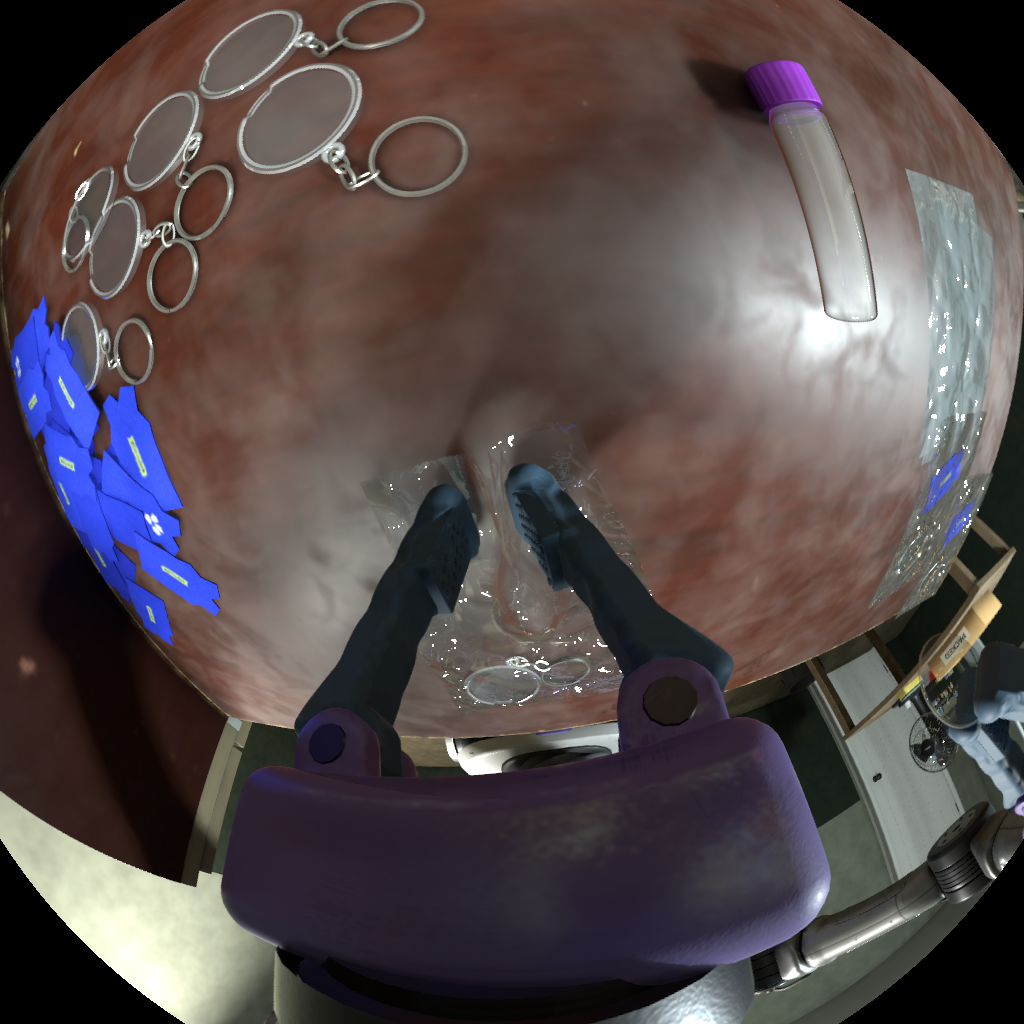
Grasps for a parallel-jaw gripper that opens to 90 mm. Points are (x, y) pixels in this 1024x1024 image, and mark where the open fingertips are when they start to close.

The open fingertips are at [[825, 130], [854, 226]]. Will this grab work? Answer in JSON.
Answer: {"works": false, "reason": "misses"}

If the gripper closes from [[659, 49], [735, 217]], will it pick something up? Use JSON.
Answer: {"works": false, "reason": "misses"}

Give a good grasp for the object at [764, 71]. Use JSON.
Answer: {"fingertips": [[730, 51], [811, 151]]}

